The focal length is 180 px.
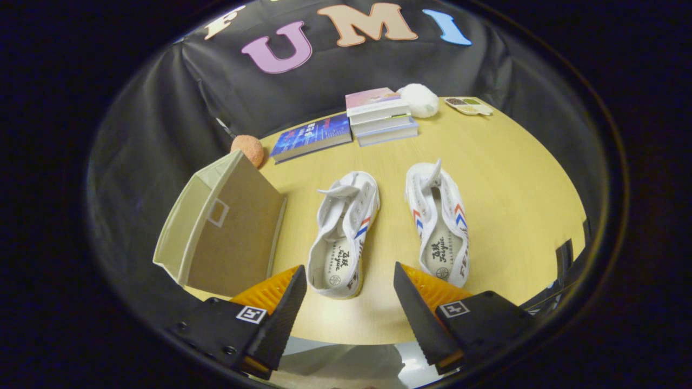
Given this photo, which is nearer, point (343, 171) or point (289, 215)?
point (289, 215)

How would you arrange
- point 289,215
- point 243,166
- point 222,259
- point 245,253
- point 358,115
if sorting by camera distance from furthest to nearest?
point 358,115 → point 289,215 → point 243,166 → point 245,253 → point 222,259

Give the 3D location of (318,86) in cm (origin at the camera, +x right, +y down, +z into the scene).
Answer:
(-15.1, -62.5, 66.2)

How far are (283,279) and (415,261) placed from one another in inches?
7.32

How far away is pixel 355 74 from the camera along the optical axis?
2.018ft

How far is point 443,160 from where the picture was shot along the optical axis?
0.346 meters

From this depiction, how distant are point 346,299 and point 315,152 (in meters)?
0.451

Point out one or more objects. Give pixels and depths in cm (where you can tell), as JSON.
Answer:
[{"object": "beige storage box", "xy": [224, 224], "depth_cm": 22.1}, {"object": "orange ball", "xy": [248, 150], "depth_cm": 53.3}, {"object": "yellow table", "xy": [518, 178]}, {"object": "white fluffy ball", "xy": [418, 100], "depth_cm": 42.2}, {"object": "small palette tray", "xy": [470, 106], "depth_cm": 45.5}, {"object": "blue book", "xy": [311, 137], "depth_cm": 50.8}]

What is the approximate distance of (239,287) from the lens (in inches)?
8.18

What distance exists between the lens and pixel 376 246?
263 millimetres

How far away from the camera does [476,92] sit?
564 millimetres

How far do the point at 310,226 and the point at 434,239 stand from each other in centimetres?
22.2

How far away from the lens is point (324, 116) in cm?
80.1

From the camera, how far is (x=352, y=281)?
0.645 feet

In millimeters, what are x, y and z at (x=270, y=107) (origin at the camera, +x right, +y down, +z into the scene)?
(-415, -556, 731)

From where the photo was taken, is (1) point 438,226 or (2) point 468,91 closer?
(1) point 438,226

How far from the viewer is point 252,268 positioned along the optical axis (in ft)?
0.825

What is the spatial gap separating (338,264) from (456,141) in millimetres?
428
